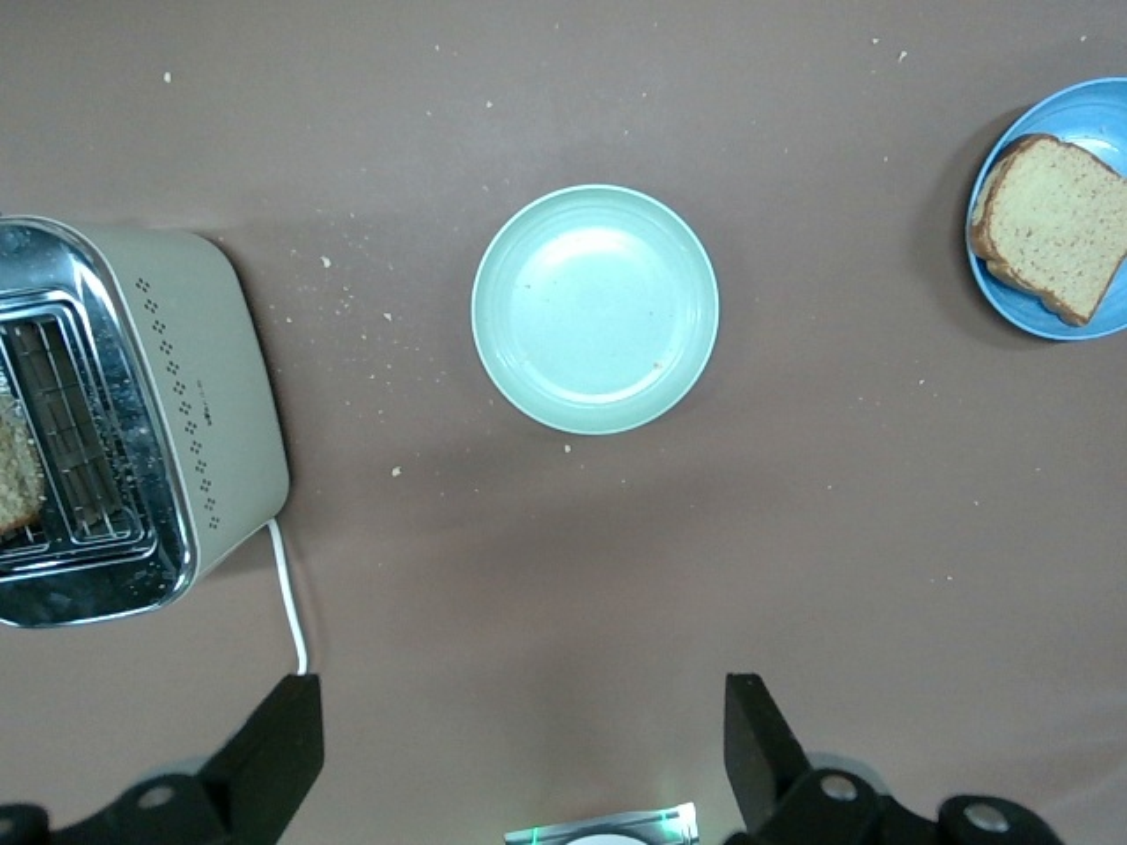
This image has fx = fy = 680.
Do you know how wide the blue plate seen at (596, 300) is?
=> 0.197 meters.
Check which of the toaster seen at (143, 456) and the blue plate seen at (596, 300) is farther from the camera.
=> The blue plate.
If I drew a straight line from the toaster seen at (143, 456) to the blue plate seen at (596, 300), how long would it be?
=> 0.340 meters.
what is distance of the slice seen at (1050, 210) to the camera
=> 0.516 meters.
